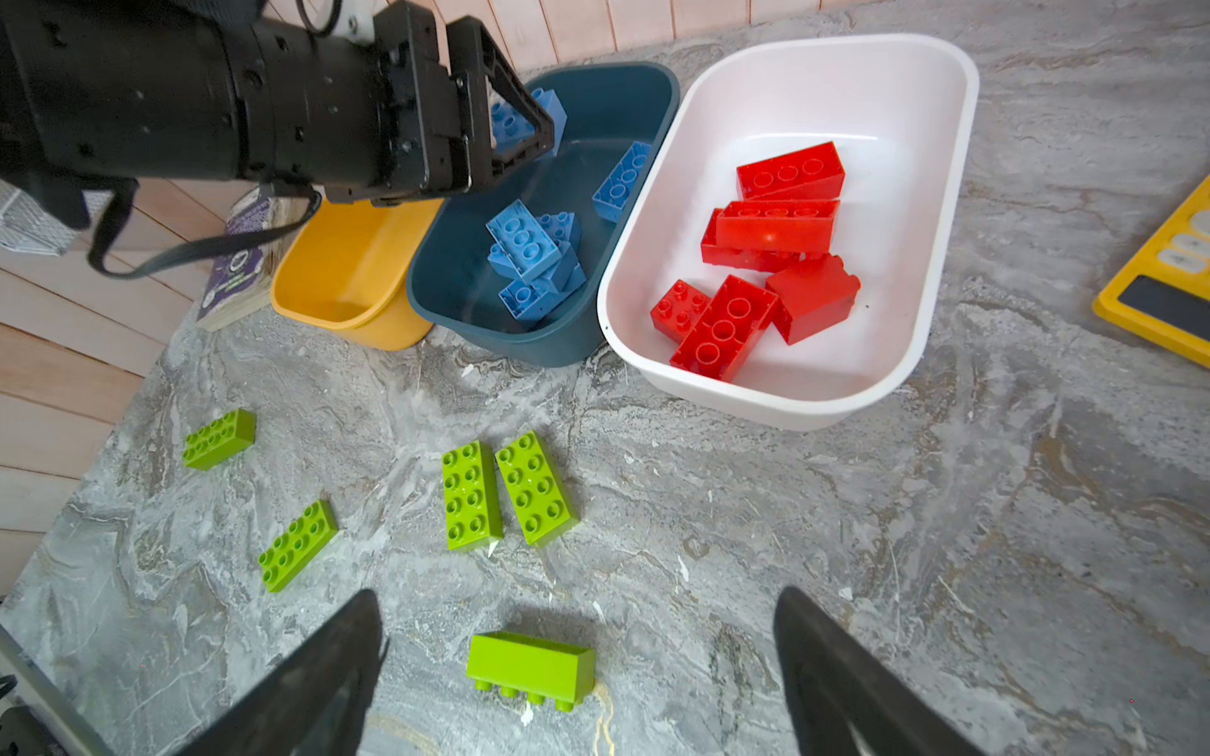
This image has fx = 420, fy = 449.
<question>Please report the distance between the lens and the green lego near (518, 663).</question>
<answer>The z-distance from the camera to the green lego near (518, 663) is 221 mm.</answer>
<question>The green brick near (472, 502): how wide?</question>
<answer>Width-wise, the green brick near (472, 502) comes in at 36 mm.</answer>
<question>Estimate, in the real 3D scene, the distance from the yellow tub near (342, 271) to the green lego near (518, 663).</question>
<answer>The actual distance between the yellow tub near (342, 271) and the green lego near (518, 663) is close to 392 mm.</answer>
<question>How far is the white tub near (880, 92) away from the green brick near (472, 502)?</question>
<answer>Straight-line distance, the white tub near (880, 92) to the green brick near (472, 502): 374 mm.</answer>
